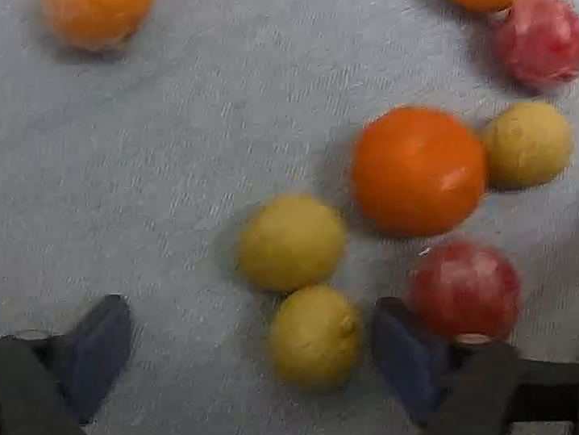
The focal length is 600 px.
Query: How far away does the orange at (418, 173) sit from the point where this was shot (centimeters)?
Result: About 15.2 cm
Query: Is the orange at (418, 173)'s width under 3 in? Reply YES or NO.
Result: YES
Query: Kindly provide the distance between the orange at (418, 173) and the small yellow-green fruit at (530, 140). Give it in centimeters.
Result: About 3.7 cm
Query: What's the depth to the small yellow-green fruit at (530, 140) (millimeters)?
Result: About 158 mm
